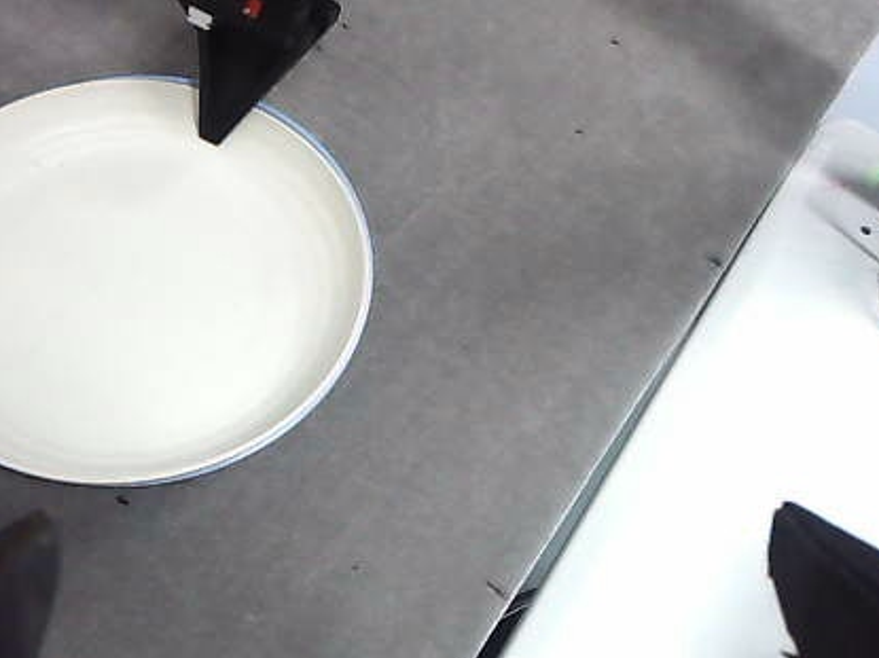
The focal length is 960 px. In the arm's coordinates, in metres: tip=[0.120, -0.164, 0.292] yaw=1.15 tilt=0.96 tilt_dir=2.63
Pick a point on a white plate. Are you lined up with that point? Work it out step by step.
White plate: pixel (117, 301)
Where the gripper would land, going straight down: below the picture
Offset right in the picture ≈ -0.108 m
Offset up in the picture ≈ 0.202 m
Picture right, in the arm's axes = (cos(yaw), sin(yaw)) = (cos(1.15), sin(1.15)) = (0.408, 0.913)
Picture up, in the arm's axes = (-sin(yaw), cos(yaw)) = (-0.913, 0.408)
Move = offset right × picture right + offset up × picture up = -0.108 × (0.408, 0.913) + 0.202 × (-0.913, 0.408) = (-0.228, -0.016) m
Target = tip + move = (0.120, -0.164) + (-0.228, -0.016) = (-0.108, -0.180) m
Length of the move = √((-0.228)² + (-0.016)²) = 0.229 m
Lined up (within 0.02 m)? 0.229 ≥ 0.02, so no
